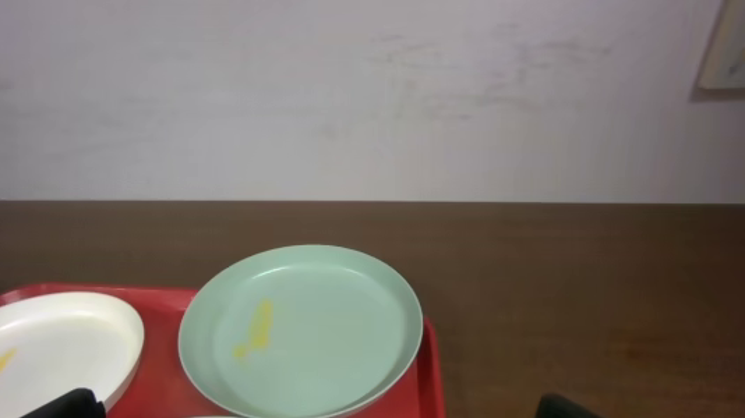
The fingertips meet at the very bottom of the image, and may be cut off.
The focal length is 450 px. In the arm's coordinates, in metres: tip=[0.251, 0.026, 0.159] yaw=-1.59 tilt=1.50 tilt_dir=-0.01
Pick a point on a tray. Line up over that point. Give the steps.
Tray: at (431, 417)
Going straight down, the gripper lands: below the image
Gap right in the image ≈ 0.064 m
Gap up in the image ≈ 0.134 m
Image right, in the arm's axes = (cos(yaw), sin(yaw)) = (cos(-1.59), sin(-1.59)) = (-0.019, -1.000)
Image up, in the arm's axes = (-sin(yaw), cos(yaw)) = (1.000, -0.019)
Move = gap right × image right + gap up × image up = 0.064 × (-0.019, -1.000) + 0.134 × (1.000, -0.019) = (0.133, -0.067) m
New position = tip + move = (0.251, 0.026) + (0.133, -0.067) = (0.384, -0.041) m
Length of the move = √(0.133² + (-0.067)²) = 0.149 m
Lined up before the move (within 0.02 m)? 0.149 ≥ 0.02, so no
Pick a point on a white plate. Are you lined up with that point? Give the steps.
White plate: at (4, 376)
Going straight down, the gripper lands: below the image
Gap right in the image ≈ -0.255 m
Gap up in the image ≈ 0.192 m
Image right, in the arm's axes = (cos(yaw), sin(yaw)) = (cos(-1.59), sin(-1.59)) = (-0.019, -1.000)
Image up, in the arm's axes = (-sin(yaw), cos(yaw)) = (1.000, -0.019)
Move = gap right × image right + gap up × image up = -0.255 × (-0.019, -1.000) + 0.192 × (1.000, -0.019) = (0.197, 0.251) m
New position = tip + move = (0.251, 0.026) + (0.197, 0.251) = (0.448, 0.277) m
Length of the move = √(0.197² + 0.251²) = 0.319 m
Lined up (within 0.02 m)? 0.319 ≥ 0.02, so no
